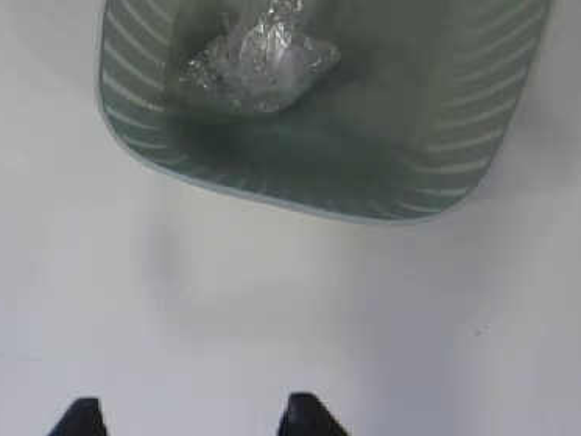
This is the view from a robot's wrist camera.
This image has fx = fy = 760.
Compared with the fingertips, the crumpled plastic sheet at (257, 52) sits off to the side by 3.5 centimeters right.
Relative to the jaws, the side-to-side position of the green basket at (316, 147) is 6.6 centimeters right.
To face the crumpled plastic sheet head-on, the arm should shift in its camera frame up.
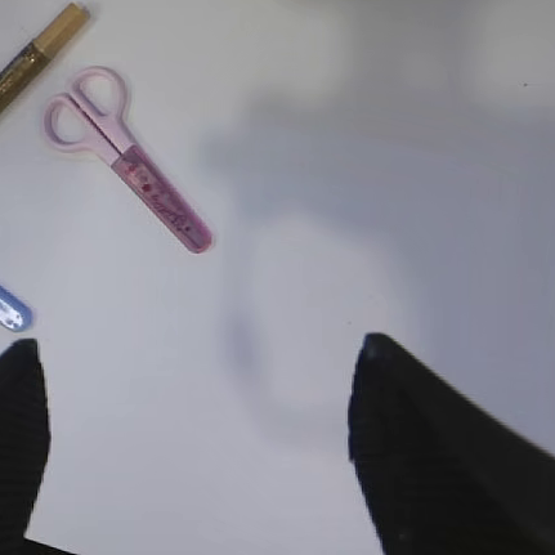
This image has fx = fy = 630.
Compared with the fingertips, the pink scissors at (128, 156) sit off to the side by 3.2 centimeters left.
